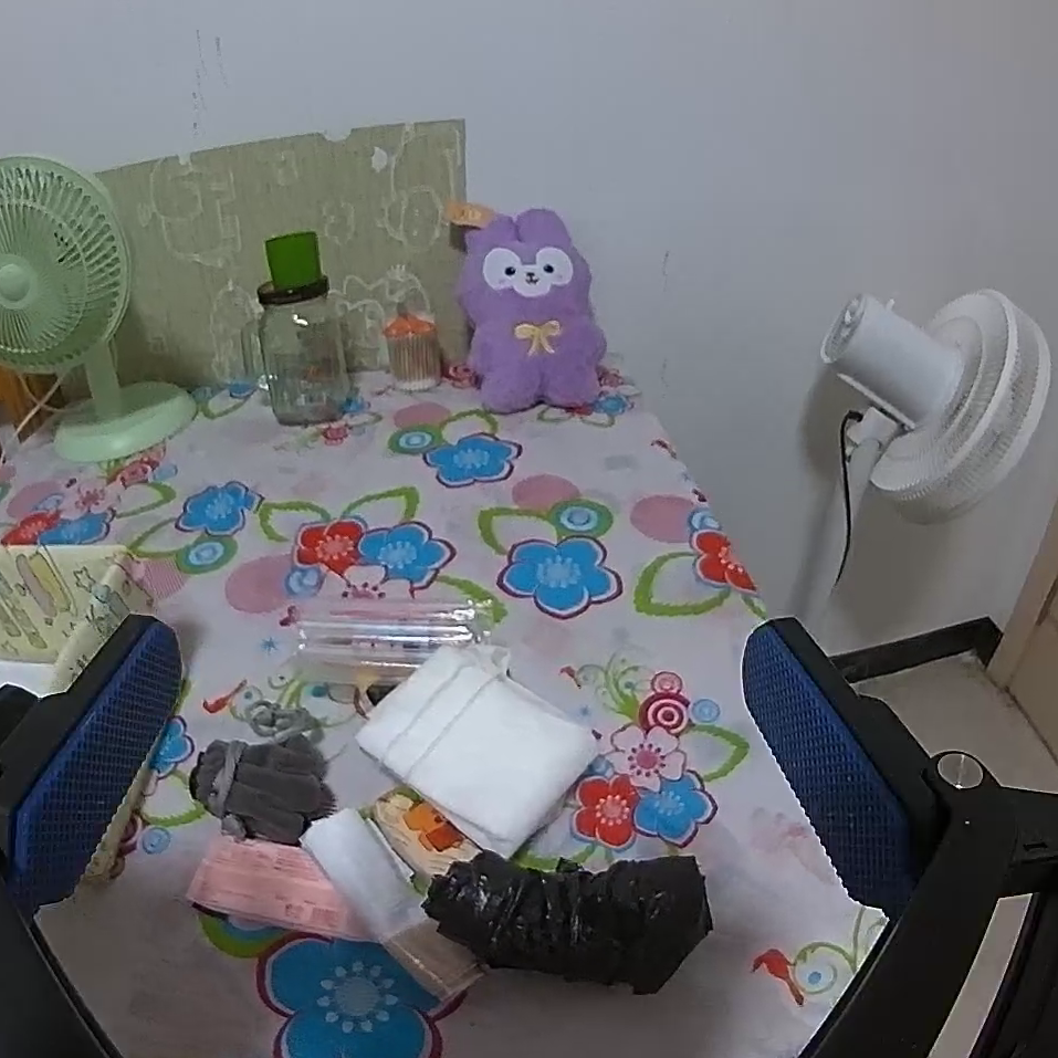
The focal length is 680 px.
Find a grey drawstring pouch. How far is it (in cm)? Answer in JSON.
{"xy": [262, 778], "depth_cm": 27.0}
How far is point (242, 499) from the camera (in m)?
0.557
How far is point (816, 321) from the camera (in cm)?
79.1
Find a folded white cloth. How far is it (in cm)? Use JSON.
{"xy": [478, 751], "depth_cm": 26.5}
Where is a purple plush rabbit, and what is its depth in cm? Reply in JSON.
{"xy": [533, 314], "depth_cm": 65.6}
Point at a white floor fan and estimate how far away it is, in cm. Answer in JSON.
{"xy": [942, 408], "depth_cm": 61.4}
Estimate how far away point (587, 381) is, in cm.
66.4
